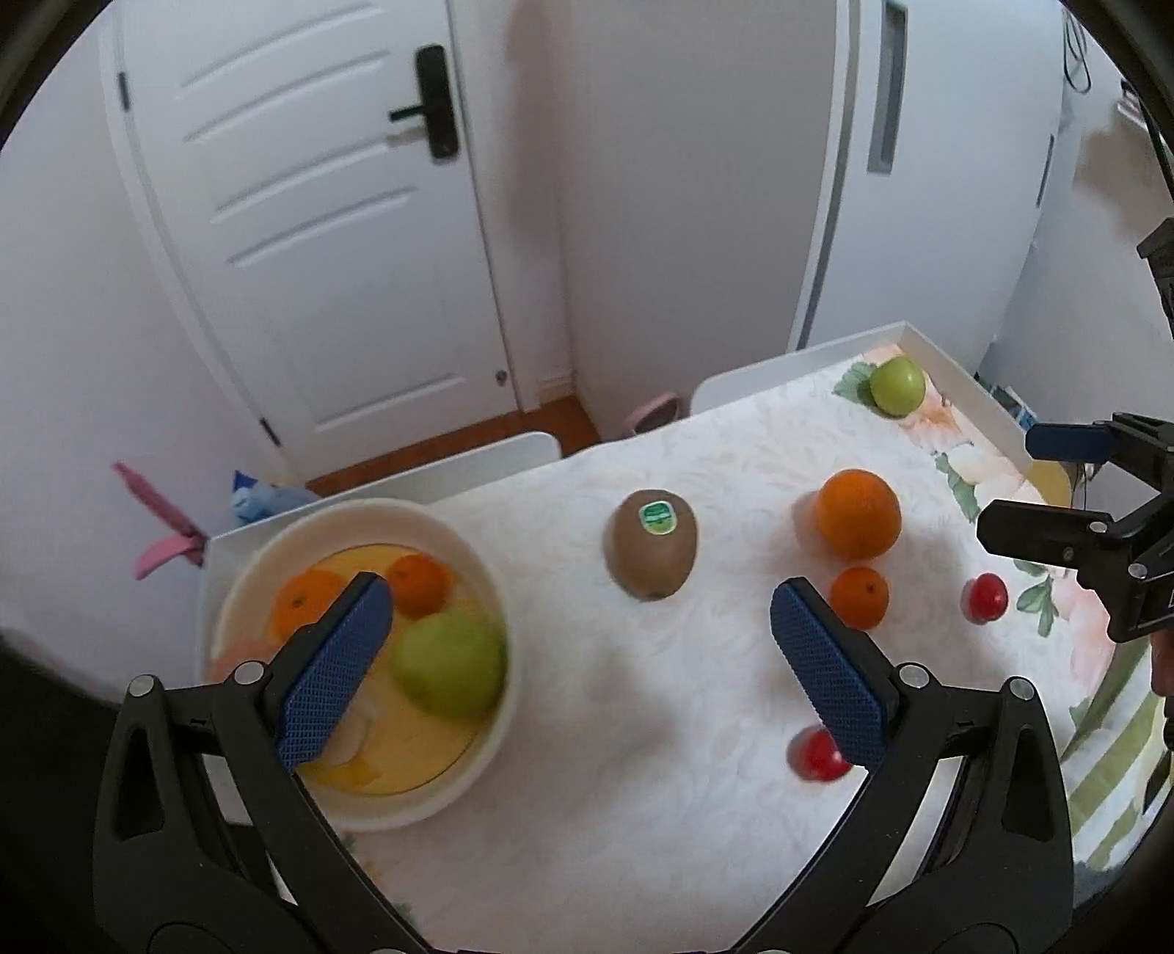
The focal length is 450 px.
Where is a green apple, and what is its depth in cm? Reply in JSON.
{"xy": [899, 382], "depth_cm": 30.1}
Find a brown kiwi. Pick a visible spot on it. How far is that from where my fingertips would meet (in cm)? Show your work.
Where the fingertips would meet: at (584, 567), depth: about 13.1 cm
Brown kiwi: at (650, 541), depth: about 23.2 cm
Ahead = object depth - fingertip depth = 23.2 - 13.1 = 10.1 cm
Right of the fingertips: about 3.4 cm
Down from the fingertips: about 1.3 cm
Straight-line distance = sqrt(ahead^2 + right^2 + down^2) = sqrt(10.1^2 + 3.4^2 + 1.3^2) = 10.7 cm
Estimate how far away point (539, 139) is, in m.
0.840
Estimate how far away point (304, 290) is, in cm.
87.1
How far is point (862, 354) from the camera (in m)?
0.361
